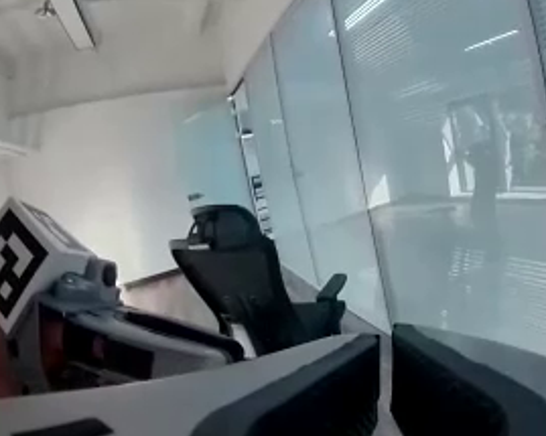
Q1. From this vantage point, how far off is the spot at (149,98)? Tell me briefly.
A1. The camera sees the spot at (149,98) at a depth of 4.430 metres.

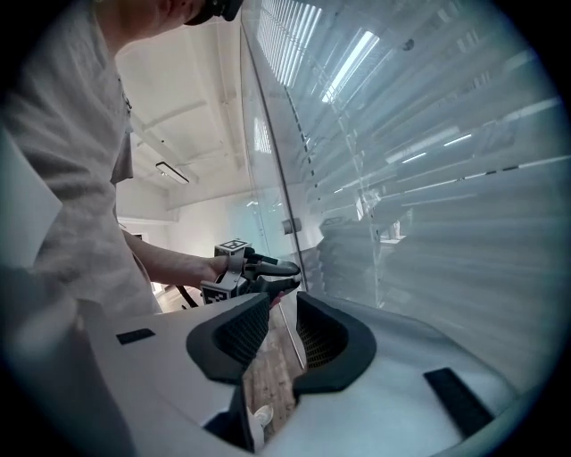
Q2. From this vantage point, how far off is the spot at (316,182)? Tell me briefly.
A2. The camera sees the spot at (316,182) at a depth of 0.202 metres.

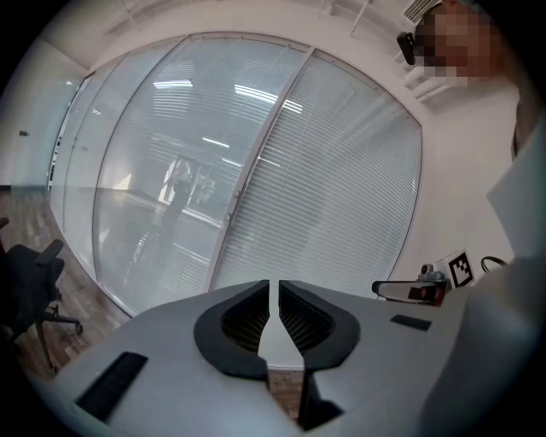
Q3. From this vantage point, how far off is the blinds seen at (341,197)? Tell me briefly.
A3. The camera sees the blinds seen at (341,197) at a depth of 0.629 metres.

